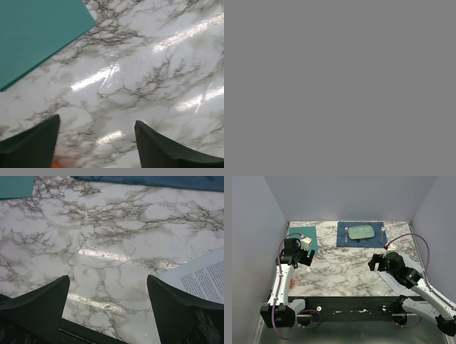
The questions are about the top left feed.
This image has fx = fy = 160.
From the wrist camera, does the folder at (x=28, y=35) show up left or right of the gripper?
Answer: Easy: left.
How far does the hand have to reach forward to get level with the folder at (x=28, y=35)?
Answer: 22.2 centimeters ahead.
